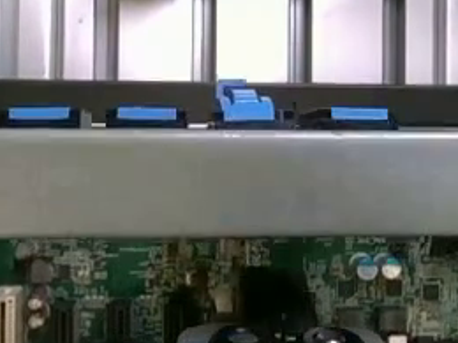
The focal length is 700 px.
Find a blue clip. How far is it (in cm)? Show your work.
Pixel: (240, 102)
Edge pixels: (217, 101), (270, 101)
Apparent size = 270 - 217 = 53 px
True size ~ 1.1 cm
Distance from the camera = focal length * true size / apparent size = 700 * 1.1 / 53 = 14.5 cm
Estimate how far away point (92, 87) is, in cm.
26.6
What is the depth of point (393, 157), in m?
0.111
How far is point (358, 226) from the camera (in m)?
0.111
